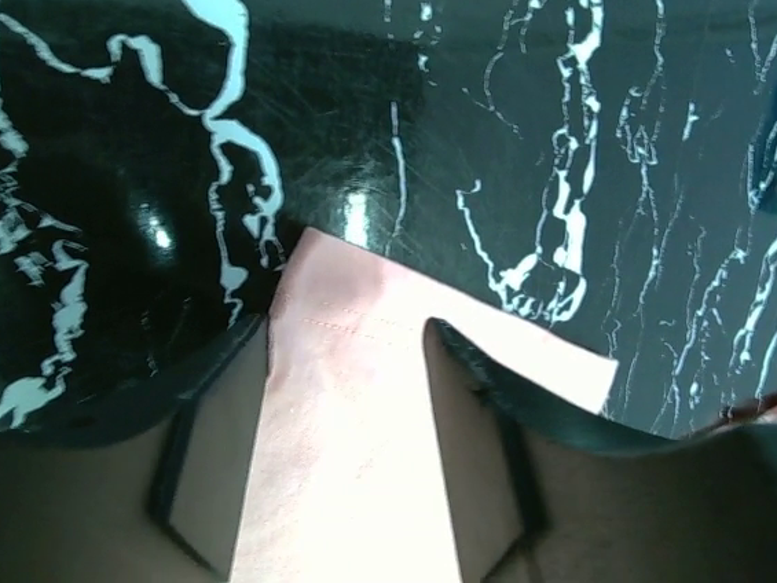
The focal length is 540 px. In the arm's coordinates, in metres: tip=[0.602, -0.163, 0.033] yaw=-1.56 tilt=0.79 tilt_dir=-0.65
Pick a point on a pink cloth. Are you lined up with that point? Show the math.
Pink cloth: pixel (345, 503)
Going straight down, the gripper lands at: (325, 316)
Gap right in the picture ≈ 0.008 m
Gap up in the picture ≈ -0.071 m
Picture right, in the arm's axes = (cos(yaw), sin(yaw)) = (cos(-1.56), sin(-1.56)) = (0.011, -1.000)
Picture up, in the arm's axes = (-sin(yaw), cos(yaw)) = (1.000, 0.011)
Move = gap right * picture right + gap up * picture up = 0.008 * (0.011, -1.000) + (-0.071) * (1.000, 0.011) = (-0.071, -0.009) m
Goal = tip + move = (0.602, -0.163) + (-0.071, -0.009) = (0.531, -0.172) m
Length of the move = sqrt((-0.071)^2 + (-0.009)^2) = 0.072 m
Lined up (within 0.02 m)? 0.072 >= 0.02, so no
